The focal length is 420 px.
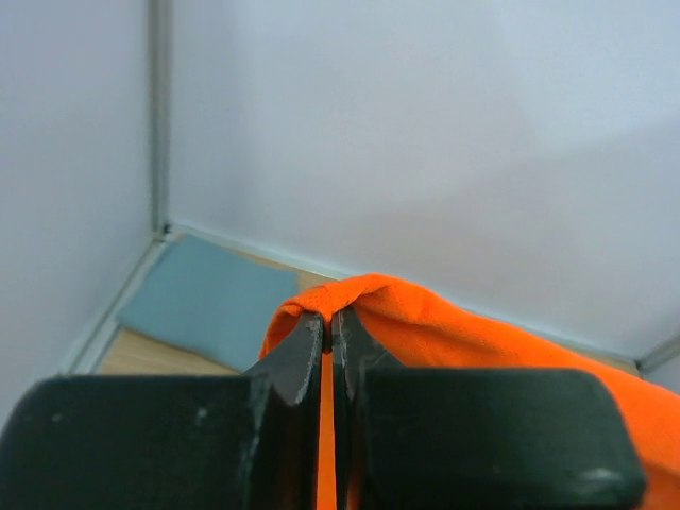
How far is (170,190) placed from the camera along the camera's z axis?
0.820m

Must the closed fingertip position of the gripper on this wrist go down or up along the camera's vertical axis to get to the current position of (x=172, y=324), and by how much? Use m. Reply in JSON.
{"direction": "down", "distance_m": 0.092}

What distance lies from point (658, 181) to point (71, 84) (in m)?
0.869

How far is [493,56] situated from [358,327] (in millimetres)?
601

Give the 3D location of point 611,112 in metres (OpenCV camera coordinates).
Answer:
(0.409, -0.220, 0.624)

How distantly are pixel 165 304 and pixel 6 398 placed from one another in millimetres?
242

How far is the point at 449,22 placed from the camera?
1.855 feet

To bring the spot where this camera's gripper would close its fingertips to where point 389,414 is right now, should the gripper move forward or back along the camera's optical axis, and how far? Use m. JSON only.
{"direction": "back", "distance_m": 0.114}

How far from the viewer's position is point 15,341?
505 millimetres

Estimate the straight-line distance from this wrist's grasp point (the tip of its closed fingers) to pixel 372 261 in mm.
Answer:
743

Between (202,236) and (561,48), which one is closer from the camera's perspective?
(561,48)

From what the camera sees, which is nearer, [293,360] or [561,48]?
[293,360]

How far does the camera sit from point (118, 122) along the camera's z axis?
591mm

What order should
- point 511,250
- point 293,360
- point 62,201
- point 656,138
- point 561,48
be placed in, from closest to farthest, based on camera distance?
point 293,360 → point 62,201 → point 561,48 → point 656,138 → point 511,250

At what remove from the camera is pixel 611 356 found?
100.6 cm

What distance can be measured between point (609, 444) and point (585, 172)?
0.788 m

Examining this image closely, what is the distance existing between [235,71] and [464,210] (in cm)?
46.2

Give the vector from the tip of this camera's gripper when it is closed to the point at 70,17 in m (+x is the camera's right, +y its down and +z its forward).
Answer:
(-0.279, -0.269, 0.282)

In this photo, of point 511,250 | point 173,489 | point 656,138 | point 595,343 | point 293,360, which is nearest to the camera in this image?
point 173,489

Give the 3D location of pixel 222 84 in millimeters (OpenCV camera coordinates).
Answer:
(-188, -275, 660)

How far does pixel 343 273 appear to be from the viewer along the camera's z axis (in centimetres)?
90.8

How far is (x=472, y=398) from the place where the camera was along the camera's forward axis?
0.108ft

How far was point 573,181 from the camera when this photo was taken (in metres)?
0.709

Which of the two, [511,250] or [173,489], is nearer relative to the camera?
[173,489]

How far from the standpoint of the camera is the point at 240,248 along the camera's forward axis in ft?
2.902

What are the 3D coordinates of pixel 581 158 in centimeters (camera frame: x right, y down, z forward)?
(39.6, -16.2, 68.1)

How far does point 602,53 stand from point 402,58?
0.905 feet
